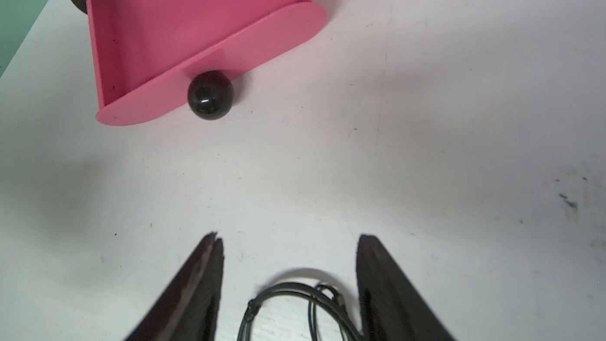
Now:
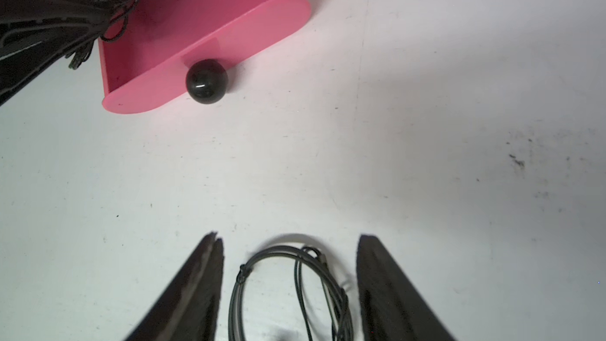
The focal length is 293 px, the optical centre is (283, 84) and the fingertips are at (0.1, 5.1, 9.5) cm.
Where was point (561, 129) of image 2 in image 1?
out of view
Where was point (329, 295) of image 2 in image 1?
[346, 340]
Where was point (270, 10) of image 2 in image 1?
[282, 19]
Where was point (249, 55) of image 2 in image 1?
[257, 64]
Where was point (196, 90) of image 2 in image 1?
[199, 105]
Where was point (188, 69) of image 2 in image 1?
[190, 81]
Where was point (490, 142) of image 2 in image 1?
[536, 177]
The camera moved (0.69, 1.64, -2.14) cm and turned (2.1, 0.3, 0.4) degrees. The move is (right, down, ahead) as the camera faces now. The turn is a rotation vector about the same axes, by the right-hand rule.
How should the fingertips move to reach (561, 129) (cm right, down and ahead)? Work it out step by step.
In image 1: out of view, so can't triangulate
Depth ≈ 14.8 cm
Right of the camera ≈ 14.1 cm
Down from the camera ≈ 2.1 cm
From the fingertips = (right, down, depth) - fingertips = (14.1, 2.1, 14.8) - (0.1, 5.1, 9.5) = (14.0, -3.0, 5.3) cm
Would closing now pinch that exact spot? no
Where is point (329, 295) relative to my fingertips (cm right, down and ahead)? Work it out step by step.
In image 1: (346, 340)
Lens distortion: small
Corrected for the turn = (346, 340) rotated by (-2.1, -0.3, -0.4) degrees = (348, 359)
Parallax in y = 359 - 295 = 64 px
Pixels from centre = 359 - 84 = 275 px
Depth = (focal length · move down - pixels from centre · move ahead) / parallax = (293 · 1.64 - 275 · (-2.14)) / 64 = (480.52 - (-588.5)) / 64 = 1069.02 / 64 = 16.7 cm
Right of the camera ≈ 2.6 cm
Down from the camera ≈ 11.3 cm
From the fingertips = (right, down, depth) - fingertips = (2.6, 11.3, 16.7) - (0.1, 5.1, 9.5) = (2.5, 6.2, 7.2) cm
Would closing now pinch that exact spot? no
